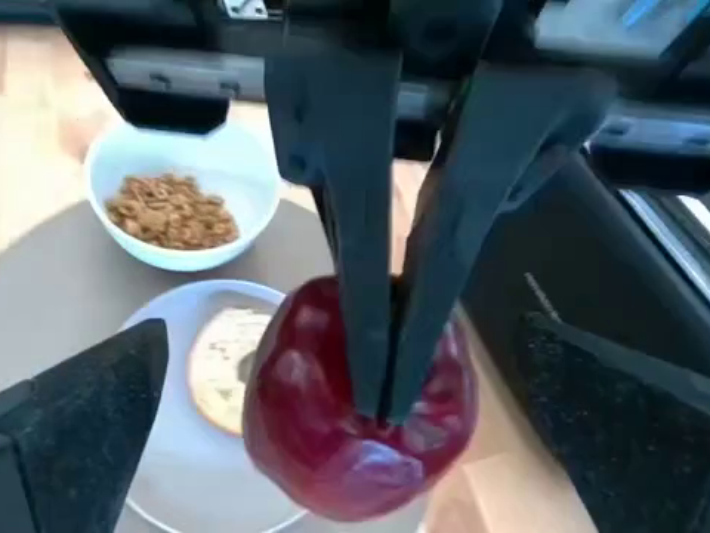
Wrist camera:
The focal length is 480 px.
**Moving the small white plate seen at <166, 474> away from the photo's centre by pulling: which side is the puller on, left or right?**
Left.

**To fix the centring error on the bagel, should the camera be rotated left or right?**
Left.

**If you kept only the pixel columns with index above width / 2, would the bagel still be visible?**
No.

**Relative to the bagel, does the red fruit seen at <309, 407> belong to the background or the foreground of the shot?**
The foreground.

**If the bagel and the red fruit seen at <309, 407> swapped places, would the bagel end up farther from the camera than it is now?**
No.

